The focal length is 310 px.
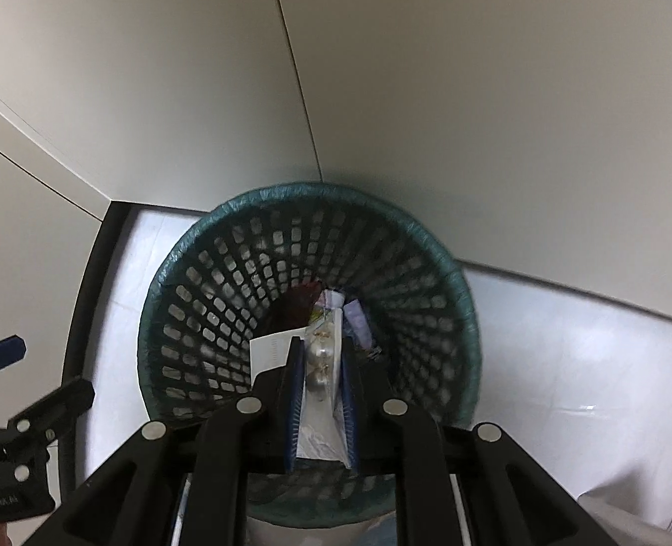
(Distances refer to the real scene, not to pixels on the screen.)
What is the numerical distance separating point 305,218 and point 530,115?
0.662 ft

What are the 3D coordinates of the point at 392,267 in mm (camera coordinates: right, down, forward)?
(54, -5, 295)

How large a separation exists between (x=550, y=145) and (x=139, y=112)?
0.318 m

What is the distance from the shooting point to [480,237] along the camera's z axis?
0.297m

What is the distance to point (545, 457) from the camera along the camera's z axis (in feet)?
1.210

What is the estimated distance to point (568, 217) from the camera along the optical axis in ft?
0.677

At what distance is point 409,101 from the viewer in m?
0.156

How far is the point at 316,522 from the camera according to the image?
0.553ft

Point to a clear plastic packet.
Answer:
(322, 370)

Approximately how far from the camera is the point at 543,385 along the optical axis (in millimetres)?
403

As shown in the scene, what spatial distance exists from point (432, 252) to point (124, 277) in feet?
1.925

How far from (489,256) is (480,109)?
0.754 feet

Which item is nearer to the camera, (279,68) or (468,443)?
(468,443)

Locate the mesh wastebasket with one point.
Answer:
(216, 296)

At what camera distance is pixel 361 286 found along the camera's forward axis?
0.398 m

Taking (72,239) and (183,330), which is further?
(72,239)

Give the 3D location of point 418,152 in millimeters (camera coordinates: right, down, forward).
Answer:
(58, -85, 199)

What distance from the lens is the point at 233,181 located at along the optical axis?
0.309 metres

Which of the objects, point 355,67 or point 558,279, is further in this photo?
point 558,279
